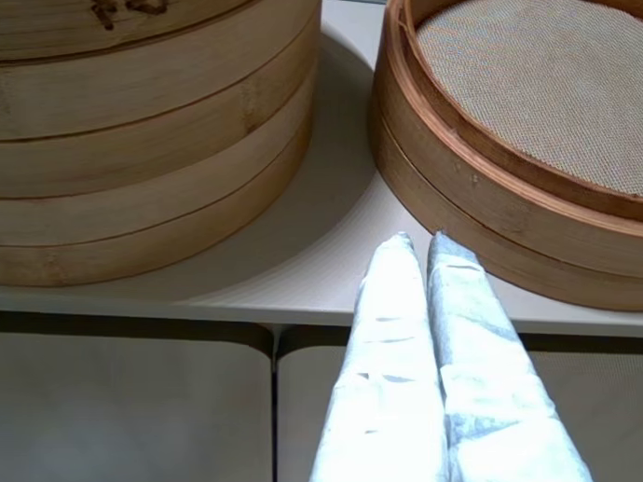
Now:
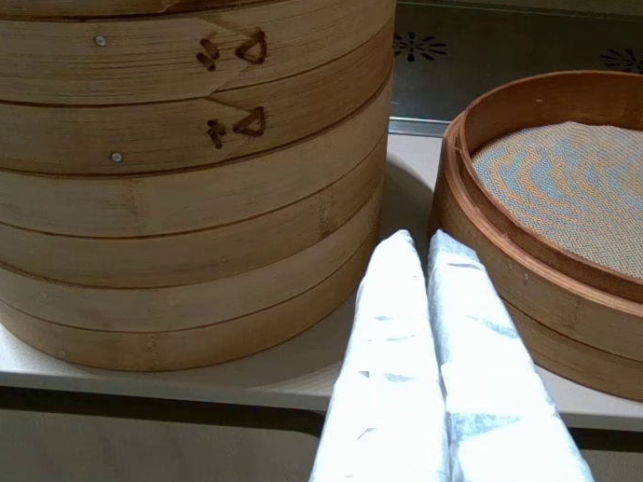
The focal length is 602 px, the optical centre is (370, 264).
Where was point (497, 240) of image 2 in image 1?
[444, 135]
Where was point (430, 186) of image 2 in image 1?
[369, 65]
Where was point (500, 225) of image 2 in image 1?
[449, 118]
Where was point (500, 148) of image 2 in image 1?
[448, 22]
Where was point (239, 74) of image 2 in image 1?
out of view
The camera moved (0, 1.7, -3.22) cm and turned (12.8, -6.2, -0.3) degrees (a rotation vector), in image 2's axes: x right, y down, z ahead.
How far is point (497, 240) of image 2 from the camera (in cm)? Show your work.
Match in image 1: (444, 135)
Lens distortion: small
With the camera's turn undone = (444, 135) rotated by (-12.8, 6.2, 0.3) degrees = (509, 271)
Disparity in y = 271 − 240 = 31 px
Pixels from centre = 271 − 264 = 7 px
Depth = (focal length × move down − pixels from centre × move ahead) / disparity = (602 × 1.7 − 7 × (-3.22)) / 31 = (1023.4 − (-22.54)) / 31 = 1045.94 / 31 = 33.7 cm
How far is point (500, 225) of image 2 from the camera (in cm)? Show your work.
Match in image 1: (449, 118)
Lens distortion: small
With the camera's turn undone = (449, 118) rotated by (-12.8, 6.2, 0.3) degrees = (514, 254)
Disparity in y = 254 − 225 = 29 px
Pixels from centre = 254 − 264 = -10 px
Depth = (focal length × move down − pixels from centre × move ahead) / disparity = (602 × 1.7 − (-10) × (-3.22)) / 29 = (1023.4 − 32.2) / 29 = 991.2 / 29 = 34.2 cm
